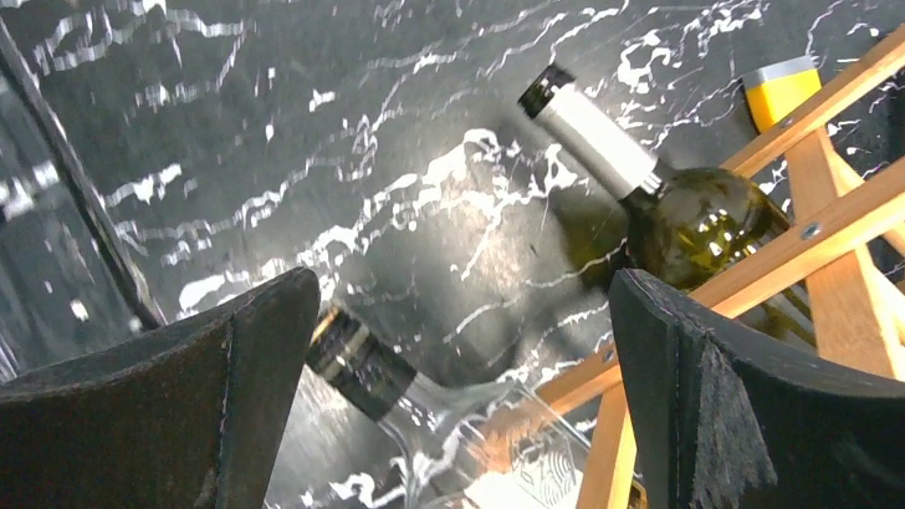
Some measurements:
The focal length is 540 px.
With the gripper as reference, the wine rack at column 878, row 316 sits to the right.
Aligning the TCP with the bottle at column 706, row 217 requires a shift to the right.
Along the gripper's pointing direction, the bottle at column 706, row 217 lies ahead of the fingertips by 76 mm.
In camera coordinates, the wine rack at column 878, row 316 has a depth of 156 mm.
